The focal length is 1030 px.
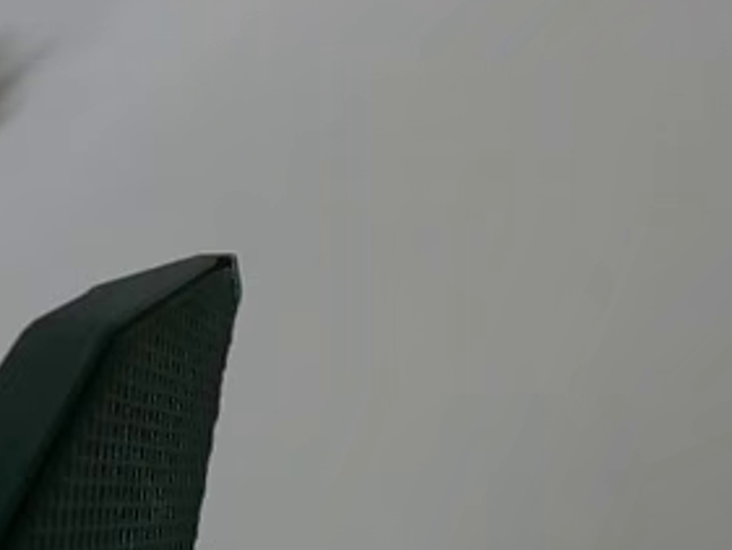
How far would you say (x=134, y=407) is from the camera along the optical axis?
0.258 ft

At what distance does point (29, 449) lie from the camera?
0.218 feet

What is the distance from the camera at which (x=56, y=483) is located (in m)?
0.07

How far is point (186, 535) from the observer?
9.1 cm

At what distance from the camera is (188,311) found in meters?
0.09

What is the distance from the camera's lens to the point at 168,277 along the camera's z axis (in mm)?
93

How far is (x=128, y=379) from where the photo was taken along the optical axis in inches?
3.05

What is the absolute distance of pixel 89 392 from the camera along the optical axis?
0.235ft

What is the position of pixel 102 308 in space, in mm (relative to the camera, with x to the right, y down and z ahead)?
(-20, 2, 83)

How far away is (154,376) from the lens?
0.08m
